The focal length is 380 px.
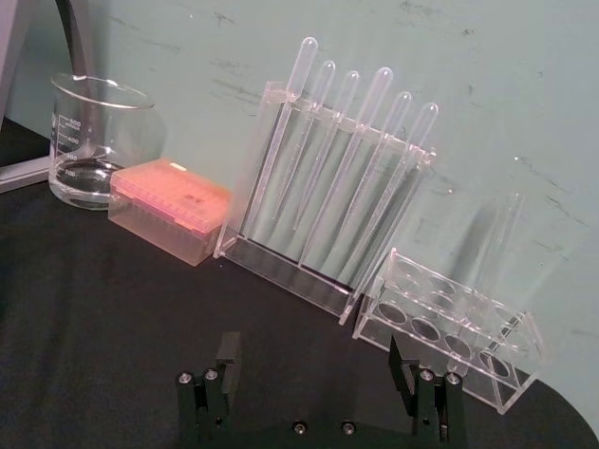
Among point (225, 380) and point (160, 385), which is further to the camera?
point (160, 385)

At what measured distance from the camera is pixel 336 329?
0.37 metres

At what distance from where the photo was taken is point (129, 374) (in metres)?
0.25

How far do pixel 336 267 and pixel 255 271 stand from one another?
0.10 metres

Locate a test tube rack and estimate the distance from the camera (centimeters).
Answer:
(453,329), 41.8 centimeters

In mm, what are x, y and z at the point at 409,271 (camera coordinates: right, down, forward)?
(123, 53, 416)

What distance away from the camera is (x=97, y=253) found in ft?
1.12

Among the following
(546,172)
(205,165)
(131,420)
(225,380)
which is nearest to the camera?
(225,380)

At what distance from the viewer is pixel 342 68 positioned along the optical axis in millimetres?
363

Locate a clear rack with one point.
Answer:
(283, 264)

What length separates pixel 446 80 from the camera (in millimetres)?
340

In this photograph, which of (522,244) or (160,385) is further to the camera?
(522,244)

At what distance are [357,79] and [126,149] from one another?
9.52 inches

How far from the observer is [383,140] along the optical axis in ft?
1.11

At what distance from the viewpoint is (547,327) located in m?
0.40

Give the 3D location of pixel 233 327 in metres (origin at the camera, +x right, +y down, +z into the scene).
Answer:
(-0.057, 0.089, 0.323)

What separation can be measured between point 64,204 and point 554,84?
47.8 centimetres

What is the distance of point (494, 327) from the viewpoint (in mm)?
409

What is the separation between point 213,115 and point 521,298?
389 millimetres
